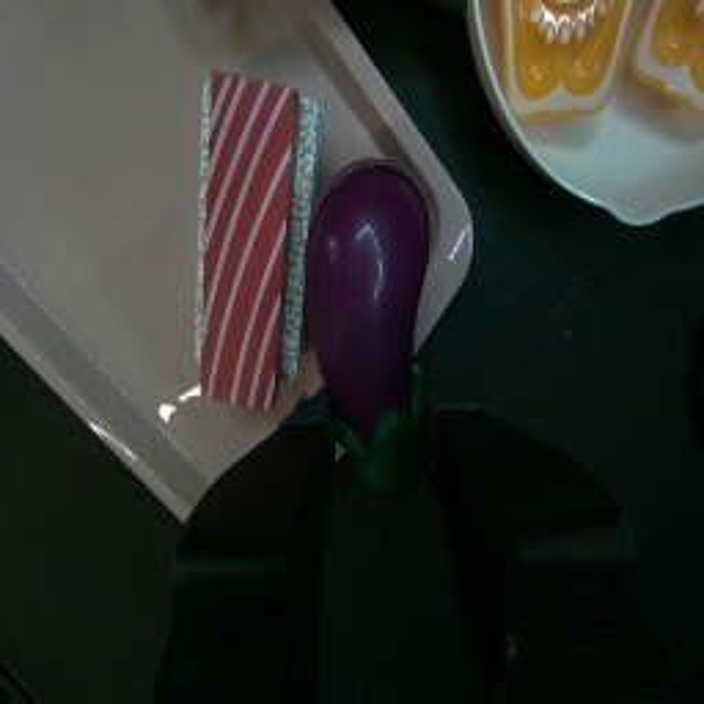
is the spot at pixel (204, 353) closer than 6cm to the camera No
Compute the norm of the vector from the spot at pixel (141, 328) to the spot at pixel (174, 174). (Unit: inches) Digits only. 2.0
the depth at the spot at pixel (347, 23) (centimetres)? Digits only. 15.9
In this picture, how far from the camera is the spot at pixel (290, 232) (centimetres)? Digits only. 14.1
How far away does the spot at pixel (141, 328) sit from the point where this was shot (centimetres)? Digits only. 18.2
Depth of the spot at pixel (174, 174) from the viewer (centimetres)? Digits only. 17.0
